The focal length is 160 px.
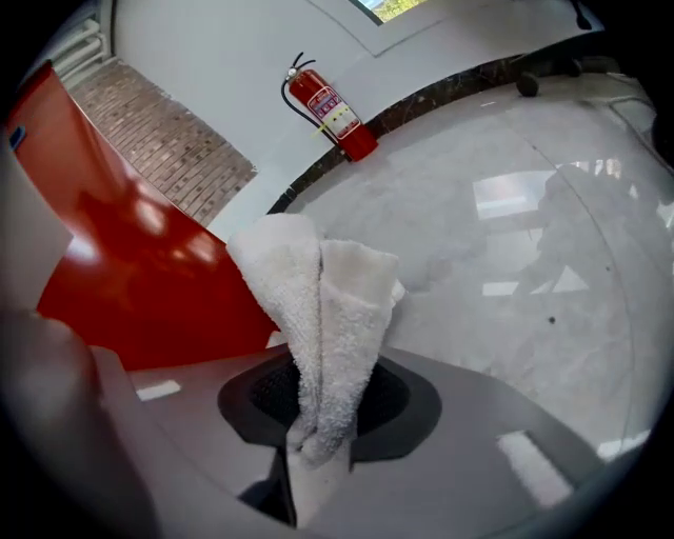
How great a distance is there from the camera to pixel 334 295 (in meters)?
0.069

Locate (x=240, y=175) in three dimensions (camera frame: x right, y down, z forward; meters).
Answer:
(-0.682, -0.649, 0.976)

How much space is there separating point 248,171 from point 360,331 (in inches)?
53.74

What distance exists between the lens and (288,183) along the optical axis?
1.084 meters

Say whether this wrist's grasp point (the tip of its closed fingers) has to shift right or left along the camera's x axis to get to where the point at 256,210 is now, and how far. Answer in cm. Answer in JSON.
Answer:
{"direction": "left", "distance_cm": 53.8}

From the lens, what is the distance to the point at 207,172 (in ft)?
2.695

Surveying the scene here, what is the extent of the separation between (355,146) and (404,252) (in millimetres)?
568

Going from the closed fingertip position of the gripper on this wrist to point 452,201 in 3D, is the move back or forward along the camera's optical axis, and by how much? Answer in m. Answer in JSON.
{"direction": "forward", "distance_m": 0.062}

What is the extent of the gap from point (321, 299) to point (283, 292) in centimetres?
1.9

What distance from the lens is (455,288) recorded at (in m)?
0.117

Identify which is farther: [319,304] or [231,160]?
[231,160]

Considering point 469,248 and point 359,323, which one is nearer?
point 359,323

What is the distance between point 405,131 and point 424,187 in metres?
0.447

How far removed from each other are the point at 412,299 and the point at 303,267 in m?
0.114

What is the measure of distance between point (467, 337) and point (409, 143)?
498 mm

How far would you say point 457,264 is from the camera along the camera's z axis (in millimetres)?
127

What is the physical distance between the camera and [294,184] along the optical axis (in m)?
1.072

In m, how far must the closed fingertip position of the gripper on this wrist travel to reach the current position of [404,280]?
0.103

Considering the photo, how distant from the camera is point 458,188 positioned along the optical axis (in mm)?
170

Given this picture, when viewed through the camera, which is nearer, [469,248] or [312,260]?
[312,260]

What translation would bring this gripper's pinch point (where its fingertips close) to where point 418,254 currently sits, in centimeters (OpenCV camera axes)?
(10.1, -6.4, 5.8)

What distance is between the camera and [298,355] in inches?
2.60

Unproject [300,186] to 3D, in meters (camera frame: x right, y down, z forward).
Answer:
(-0.240, -0.555, 1.065)

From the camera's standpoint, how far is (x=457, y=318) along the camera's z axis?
10.3cm

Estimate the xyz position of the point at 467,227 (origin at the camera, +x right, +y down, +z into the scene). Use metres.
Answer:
(0.141, -0.038, 0.137)

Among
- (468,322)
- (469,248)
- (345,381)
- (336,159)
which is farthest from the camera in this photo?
(336,159)

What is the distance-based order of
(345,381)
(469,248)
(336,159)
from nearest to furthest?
(345,381), (469,248), (336,159)
